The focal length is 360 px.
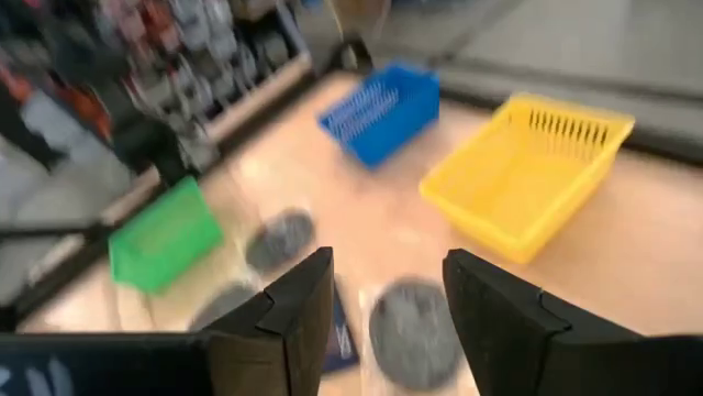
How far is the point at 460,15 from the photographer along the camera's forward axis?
2548 mm

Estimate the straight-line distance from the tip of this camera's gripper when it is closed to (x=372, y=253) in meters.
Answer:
0.276

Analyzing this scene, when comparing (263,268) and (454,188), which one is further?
(263,268)

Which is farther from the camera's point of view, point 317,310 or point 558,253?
point 558,253

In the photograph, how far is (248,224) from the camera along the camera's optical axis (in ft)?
1.672

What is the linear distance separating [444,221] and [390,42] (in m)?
2.705

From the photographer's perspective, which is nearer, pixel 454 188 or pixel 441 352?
pixel 441 352

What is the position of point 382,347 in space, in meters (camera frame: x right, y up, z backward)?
(0.026, -0.127, -0.310)

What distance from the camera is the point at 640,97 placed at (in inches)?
55.42

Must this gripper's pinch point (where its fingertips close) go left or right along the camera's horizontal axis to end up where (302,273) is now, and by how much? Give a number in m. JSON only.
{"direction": "left", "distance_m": 0.023}

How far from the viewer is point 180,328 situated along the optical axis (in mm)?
429

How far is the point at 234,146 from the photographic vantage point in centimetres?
67.9

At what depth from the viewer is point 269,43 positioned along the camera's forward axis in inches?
95.51

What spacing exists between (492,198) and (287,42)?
2.587 metres

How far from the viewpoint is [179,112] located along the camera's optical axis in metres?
2.112

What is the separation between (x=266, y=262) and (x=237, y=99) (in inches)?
80.97

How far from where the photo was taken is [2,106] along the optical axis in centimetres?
311.8

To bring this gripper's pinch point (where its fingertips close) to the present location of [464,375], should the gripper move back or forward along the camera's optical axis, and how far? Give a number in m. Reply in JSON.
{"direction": "forward", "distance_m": 0.160}

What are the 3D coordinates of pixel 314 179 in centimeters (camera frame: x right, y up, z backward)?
(-5.6, 3.1, -51.5)

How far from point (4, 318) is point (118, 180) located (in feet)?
7.728

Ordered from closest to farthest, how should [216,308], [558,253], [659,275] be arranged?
[659,275], [558,253], [216,308]

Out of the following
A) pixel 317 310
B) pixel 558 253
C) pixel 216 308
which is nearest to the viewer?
pixel 317 310

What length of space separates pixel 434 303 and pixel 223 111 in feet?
7.284

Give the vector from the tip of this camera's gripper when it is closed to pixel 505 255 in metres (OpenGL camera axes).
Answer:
(0.123, -0.029, -0.202)

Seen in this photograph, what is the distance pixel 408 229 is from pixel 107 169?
2.812m

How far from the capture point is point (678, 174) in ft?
0.989

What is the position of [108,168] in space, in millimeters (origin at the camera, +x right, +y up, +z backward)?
(-1746, 231, -2517)
